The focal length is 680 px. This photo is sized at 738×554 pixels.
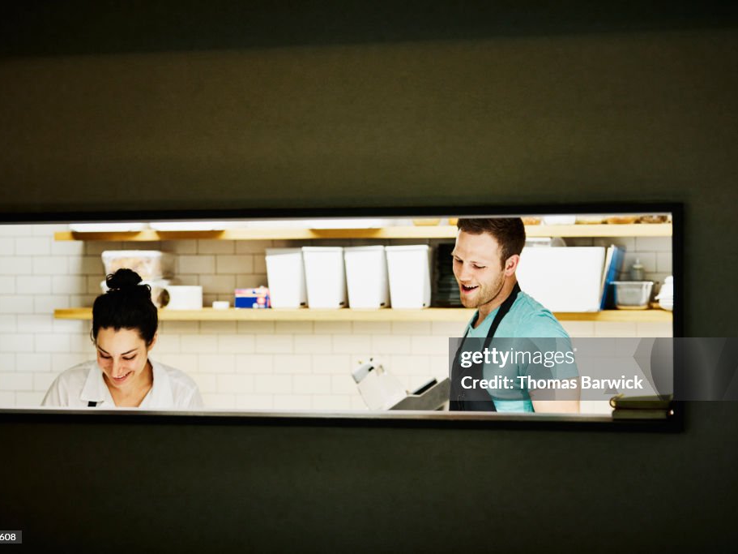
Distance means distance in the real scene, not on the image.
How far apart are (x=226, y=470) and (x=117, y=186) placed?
36.3 inches

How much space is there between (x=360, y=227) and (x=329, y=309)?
1.41 feet

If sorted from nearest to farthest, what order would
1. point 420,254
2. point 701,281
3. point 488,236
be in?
point 701,281, point 488,236, point 420,254

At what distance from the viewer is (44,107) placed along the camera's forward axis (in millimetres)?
2100

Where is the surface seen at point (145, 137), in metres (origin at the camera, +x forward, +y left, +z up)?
(2.06, 0.68, 0.42)

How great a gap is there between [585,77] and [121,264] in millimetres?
2520

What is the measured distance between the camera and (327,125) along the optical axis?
6.55 feet

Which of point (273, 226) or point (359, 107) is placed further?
point (273, 226)

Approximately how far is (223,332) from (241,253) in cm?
44

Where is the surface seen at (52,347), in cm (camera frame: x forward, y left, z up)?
(371, 174, -39)

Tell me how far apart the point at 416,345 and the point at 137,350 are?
1421 millimetres

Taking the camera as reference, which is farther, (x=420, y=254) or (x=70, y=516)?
(x=420, y=254)

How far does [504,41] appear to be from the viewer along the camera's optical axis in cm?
194

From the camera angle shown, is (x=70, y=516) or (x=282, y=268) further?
(x=282, y=268)

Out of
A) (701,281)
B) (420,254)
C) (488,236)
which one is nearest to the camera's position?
(701,281)

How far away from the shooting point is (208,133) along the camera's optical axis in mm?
2038

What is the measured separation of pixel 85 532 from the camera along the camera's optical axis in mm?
2092

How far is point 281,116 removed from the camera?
2013 millimetres

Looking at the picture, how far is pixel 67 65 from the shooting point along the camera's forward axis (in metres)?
2.09

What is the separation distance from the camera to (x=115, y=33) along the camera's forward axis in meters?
2.07

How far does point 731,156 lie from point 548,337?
77 centimetres

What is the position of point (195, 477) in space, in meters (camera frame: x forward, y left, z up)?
(2.05, 0.52, -0.61)

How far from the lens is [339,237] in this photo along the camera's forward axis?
10.8ft
